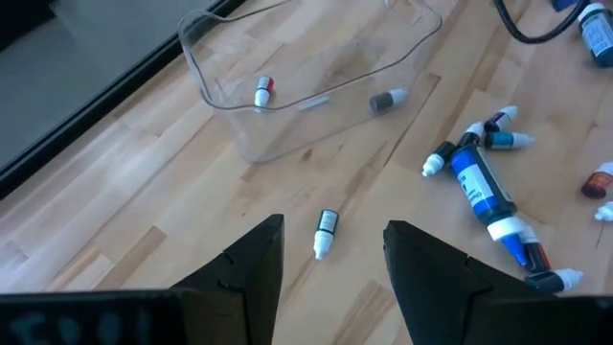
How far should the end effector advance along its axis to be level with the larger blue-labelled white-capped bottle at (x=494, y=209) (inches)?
6.4 in.
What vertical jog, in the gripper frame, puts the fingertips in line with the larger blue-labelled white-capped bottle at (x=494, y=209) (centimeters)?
Down: 7.2 cm.
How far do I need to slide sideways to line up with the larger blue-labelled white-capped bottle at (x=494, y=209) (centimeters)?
Right: 16.2 cm.
